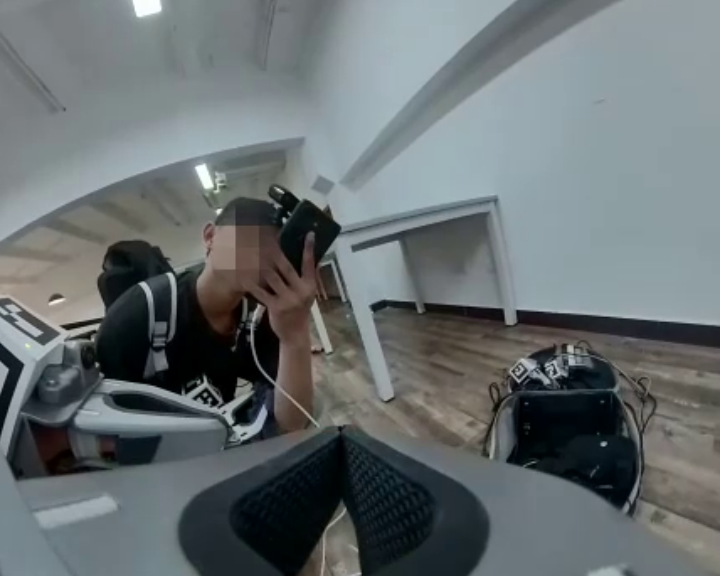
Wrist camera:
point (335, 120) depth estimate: 233 cm
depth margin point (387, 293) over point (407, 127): 116 cm
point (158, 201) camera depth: 430 cm
